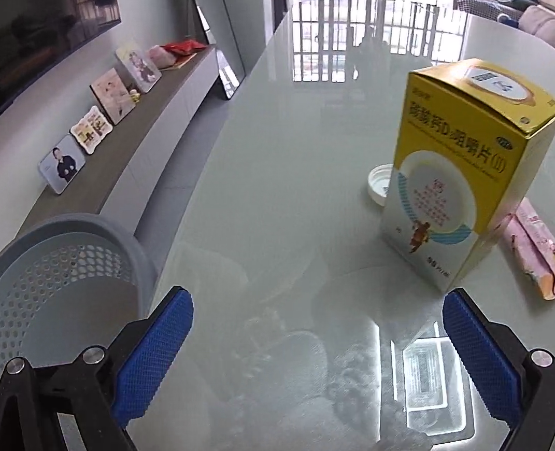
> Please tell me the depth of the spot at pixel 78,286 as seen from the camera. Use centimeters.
Around 34.1 centimeters
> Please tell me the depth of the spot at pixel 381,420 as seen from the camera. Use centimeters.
Around 13.6 centimeters
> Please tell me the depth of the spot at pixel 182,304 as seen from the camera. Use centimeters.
Around 10.9 centimeters
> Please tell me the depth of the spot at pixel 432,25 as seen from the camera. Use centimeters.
Around 59.8 centimeters
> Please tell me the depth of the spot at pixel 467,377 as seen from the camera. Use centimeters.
Around 14.1 centimeters
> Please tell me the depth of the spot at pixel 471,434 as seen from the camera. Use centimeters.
Around 11.9 centimeters
